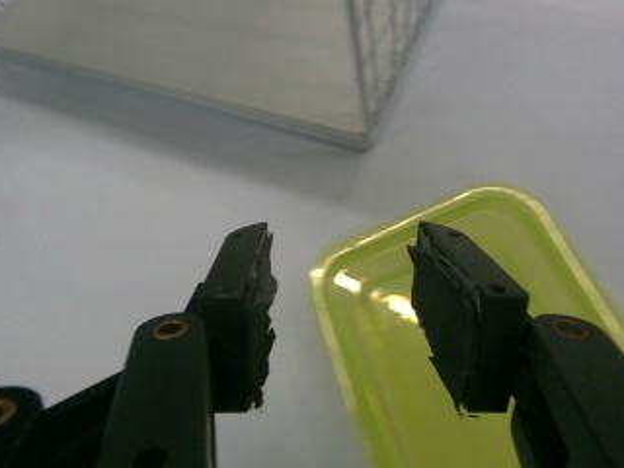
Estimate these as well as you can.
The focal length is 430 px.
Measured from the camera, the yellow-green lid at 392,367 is twenty-two centimetres away.
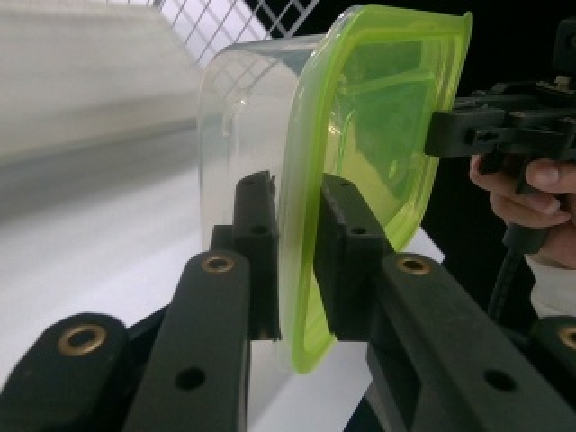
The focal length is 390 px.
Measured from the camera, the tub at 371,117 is eighteen centimetres away.
